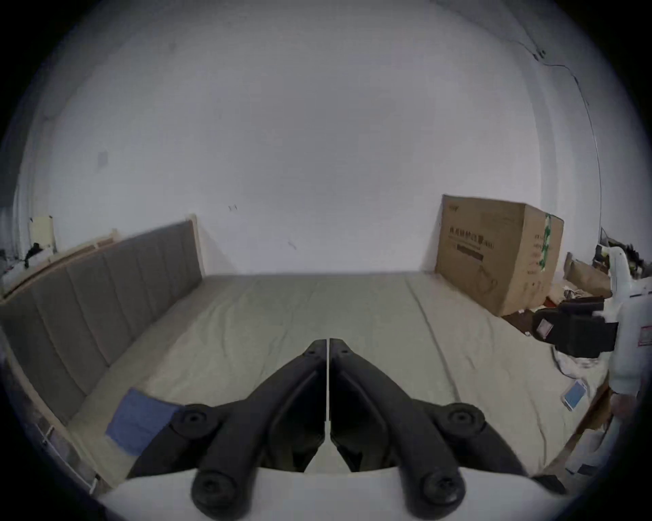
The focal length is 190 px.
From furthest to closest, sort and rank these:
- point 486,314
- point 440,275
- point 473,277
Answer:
point 440,275 → point 473,277 → point 486,314

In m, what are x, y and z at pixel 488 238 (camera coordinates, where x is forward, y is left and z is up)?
(0.684, -0.752, 0.107)

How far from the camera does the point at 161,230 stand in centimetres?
67.3

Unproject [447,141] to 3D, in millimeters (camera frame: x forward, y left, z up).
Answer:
(900, -757, 751)

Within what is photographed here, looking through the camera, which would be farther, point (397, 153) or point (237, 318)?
point (397, 153)

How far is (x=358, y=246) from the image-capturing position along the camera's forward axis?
3.581 feet

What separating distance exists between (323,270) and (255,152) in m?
0.772

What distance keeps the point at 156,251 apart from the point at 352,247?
100.6 cm

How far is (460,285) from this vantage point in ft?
2.953

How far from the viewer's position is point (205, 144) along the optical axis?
0.845 metres

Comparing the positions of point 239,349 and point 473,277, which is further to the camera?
point 473,277

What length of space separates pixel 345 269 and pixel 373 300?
350 millimetres

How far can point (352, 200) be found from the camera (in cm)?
101.2

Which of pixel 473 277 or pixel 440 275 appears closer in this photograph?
pixel 473 277

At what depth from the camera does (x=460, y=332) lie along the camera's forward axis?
0.553 metres

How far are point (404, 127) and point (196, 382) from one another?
144.2 cm

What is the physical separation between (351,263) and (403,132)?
2.755ft

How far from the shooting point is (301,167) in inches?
36.96

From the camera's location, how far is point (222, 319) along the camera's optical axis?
65.2cm

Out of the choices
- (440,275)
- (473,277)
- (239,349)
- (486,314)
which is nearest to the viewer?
(239,349)

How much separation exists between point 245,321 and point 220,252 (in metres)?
0.595

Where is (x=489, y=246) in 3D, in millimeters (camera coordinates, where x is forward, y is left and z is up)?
(681, -754, 68)

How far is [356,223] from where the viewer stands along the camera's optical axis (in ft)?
3.452
